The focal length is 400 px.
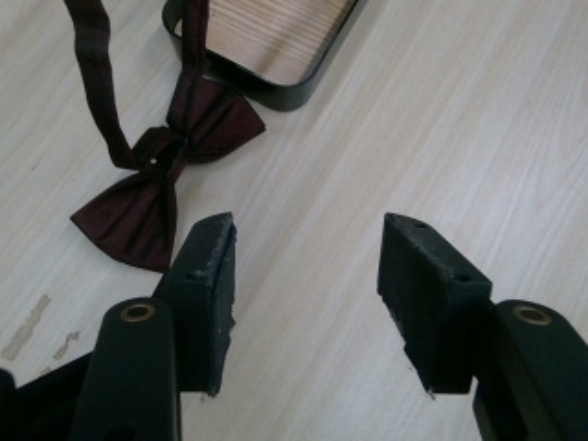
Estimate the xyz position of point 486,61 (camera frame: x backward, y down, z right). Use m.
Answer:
(-0.270, -0.106, 0.127)

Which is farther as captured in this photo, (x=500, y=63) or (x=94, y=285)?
(x=500, y=63)

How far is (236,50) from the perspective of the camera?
25.0 centimetres

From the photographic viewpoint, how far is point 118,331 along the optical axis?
0.208 ft

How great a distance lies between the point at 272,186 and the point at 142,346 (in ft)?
0.605

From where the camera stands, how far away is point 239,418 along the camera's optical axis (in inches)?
8.27

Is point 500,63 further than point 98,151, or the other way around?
point 500,63

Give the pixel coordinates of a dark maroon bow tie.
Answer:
(162, 179)

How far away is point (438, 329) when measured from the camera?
76mm

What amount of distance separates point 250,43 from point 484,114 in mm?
156

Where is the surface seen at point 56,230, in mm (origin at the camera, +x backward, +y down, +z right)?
(-224, 6, -139)

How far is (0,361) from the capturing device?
20.7 centimetres

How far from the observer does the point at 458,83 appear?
265 mm

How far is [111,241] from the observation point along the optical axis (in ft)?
0.707

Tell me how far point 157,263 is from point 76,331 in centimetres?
5.7

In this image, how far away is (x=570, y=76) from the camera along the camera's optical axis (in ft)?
0.891

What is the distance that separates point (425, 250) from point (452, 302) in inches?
0.52
